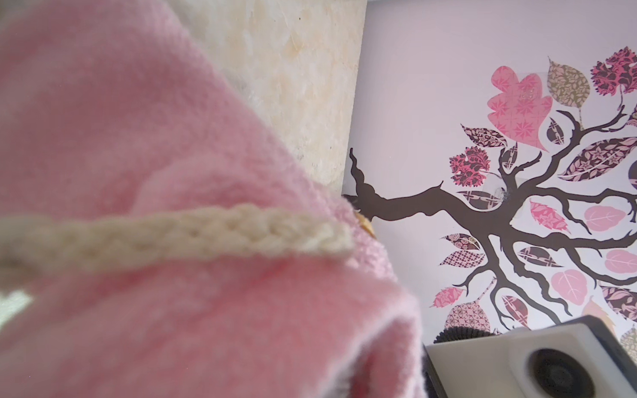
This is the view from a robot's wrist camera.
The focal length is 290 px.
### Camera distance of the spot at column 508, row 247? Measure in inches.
26.4 in

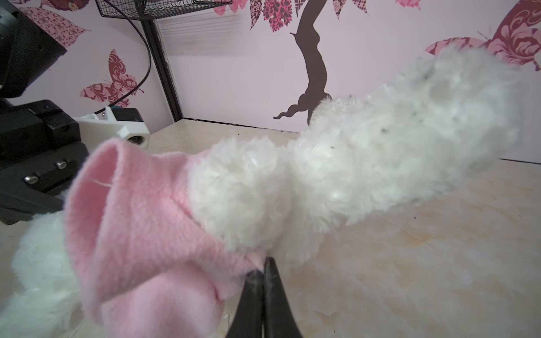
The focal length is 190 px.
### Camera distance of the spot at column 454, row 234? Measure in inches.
10.9 in

